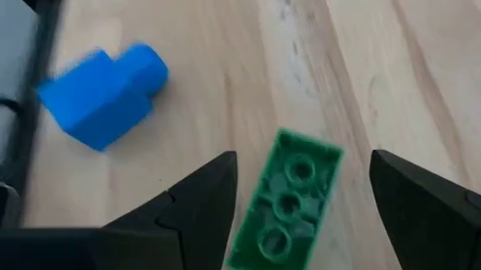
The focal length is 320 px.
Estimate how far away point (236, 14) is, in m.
0.21
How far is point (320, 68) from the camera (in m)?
0.19
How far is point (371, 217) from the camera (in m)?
0.15
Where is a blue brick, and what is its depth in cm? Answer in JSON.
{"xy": [96, 100], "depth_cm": 15.3}
